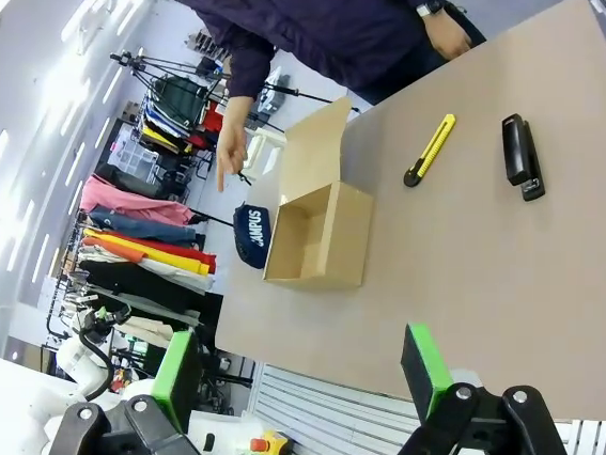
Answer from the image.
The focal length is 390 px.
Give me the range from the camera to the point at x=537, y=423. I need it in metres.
0.078 m.
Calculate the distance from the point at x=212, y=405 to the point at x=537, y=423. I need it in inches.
143.2 in.
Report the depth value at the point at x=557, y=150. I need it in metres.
0.426 m.
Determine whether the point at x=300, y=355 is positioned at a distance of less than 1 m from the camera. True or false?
True.
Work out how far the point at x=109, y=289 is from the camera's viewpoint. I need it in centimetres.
204.0 cm.
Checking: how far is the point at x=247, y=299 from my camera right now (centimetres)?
110.3 cm.
